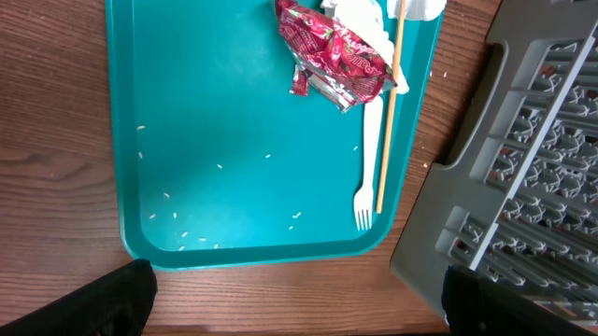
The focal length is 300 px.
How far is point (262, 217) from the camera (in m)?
0.334
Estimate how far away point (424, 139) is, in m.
0.375
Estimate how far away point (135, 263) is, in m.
0.088
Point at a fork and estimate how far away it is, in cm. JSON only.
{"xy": [372, 111], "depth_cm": 32.7}
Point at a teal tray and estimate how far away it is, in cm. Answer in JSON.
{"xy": [202, 64], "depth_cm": 26.7}
